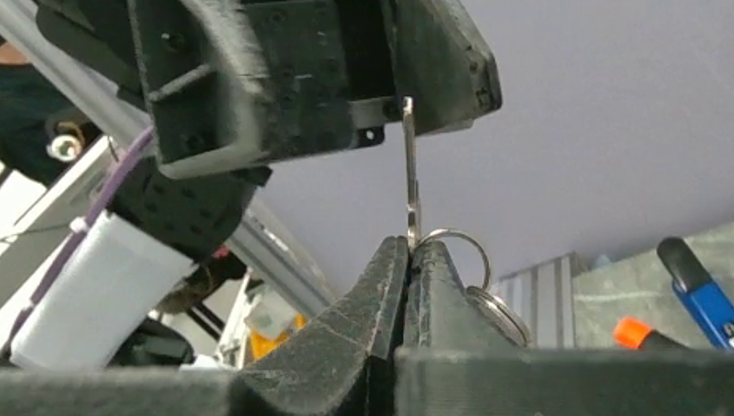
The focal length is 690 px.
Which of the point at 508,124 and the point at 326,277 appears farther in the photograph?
the point at 326,277

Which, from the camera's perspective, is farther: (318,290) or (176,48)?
(318,290)

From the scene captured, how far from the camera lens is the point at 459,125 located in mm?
176

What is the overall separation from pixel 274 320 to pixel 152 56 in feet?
2.39

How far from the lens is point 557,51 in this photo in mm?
602

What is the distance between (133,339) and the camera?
0.51 m

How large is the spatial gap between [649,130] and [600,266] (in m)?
0.17

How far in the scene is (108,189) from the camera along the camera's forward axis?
0.36m

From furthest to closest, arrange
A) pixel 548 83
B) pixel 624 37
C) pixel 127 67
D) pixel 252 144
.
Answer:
pixel 548 83 > pixel 624 37 > pixel 127 67 > pixel 252 144

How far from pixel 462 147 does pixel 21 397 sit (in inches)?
26.59

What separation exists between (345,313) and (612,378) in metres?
0.07

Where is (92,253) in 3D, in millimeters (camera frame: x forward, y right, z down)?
(383, -144, 24)

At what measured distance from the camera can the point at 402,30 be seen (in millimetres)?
197

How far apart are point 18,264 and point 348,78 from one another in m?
0.74

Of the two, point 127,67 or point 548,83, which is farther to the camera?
point 548,83

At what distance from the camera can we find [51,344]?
0.43 m

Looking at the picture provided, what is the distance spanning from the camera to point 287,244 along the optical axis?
829 mm

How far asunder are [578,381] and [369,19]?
0.661ft

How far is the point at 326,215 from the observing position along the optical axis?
2.595 ft

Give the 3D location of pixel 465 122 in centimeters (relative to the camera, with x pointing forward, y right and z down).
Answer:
(16.9, 2.5, -2.1)

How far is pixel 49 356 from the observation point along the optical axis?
1.446 feet

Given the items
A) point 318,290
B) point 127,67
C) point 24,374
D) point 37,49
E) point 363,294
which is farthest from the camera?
point 318,290

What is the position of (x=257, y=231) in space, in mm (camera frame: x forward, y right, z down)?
(789, -120, 25)
